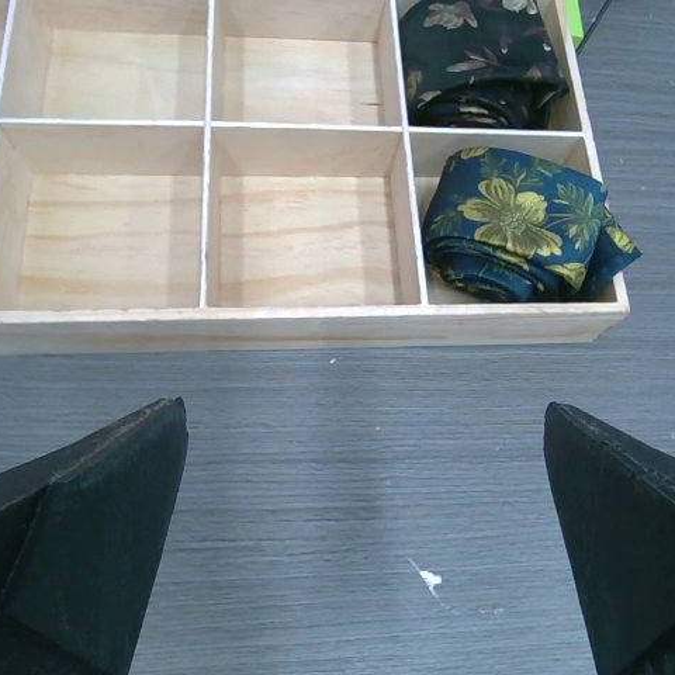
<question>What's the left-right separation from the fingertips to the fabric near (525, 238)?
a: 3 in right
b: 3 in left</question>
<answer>a</answer>
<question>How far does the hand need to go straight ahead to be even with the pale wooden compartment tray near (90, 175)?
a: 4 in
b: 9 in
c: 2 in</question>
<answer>b</answer>
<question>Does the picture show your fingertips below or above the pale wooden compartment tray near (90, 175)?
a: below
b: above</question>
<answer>a</answer>
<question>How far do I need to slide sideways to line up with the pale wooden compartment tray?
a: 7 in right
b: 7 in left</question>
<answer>b</answer>
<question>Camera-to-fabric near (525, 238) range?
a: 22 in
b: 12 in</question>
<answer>b</answer>
